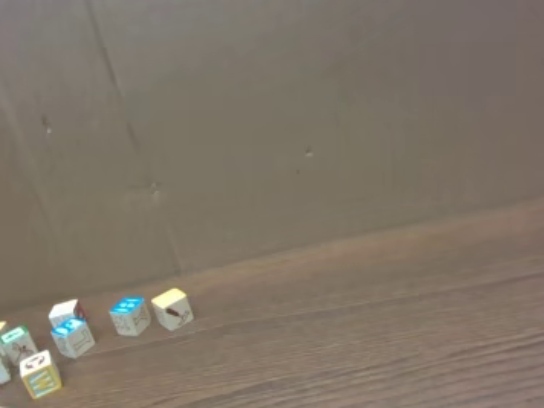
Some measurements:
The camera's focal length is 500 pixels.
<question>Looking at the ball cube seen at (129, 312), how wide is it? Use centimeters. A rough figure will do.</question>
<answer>4</answer>
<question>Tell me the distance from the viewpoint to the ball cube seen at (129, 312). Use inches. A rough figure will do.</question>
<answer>21</answer>
